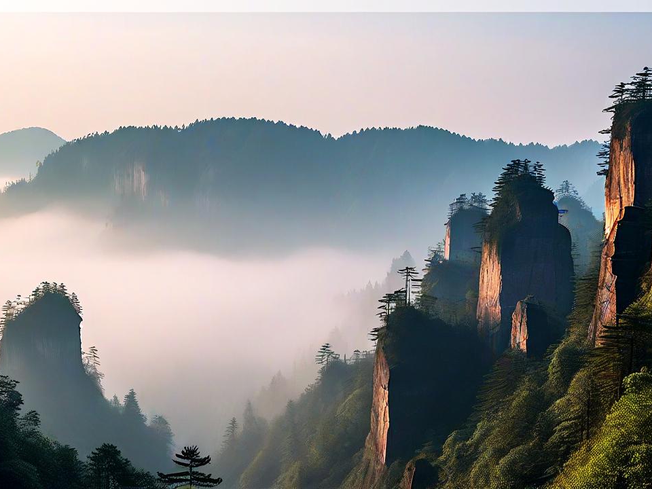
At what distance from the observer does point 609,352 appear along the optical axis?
72.0 meters

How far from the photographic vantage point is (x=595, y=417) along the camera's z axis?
71.8 meters

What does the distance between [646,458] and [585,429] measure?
21826 mm

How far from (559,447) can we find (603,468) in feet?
77.5

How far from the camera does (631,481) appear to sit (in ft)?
169

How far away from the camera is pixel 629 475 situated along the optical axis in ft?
170

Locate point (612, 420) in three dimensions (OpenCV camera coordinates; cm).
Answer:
(2155, 1324, 5982)

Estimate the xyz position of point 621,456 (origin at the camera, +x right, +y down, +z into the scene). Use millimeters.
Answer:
(20181, 14536, 54359)

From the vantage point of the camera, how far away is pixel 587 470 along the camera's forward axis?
57185 millimetres

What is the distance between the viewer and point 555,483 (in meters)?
70.3

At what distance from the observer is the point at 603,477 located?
179 ft

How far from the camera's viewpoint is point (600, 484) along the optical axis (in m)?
54.4

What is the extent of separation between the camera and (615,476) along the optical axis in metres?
53.6

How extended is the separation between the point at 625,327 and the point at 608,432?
14.8 meters

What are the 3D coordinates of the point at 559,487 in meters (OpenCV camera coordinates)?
(19.43, 20.20, 65.84)

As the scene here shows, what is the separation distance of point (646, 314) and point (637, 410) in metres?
22.6

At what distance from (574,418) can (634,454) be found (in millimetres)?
23594
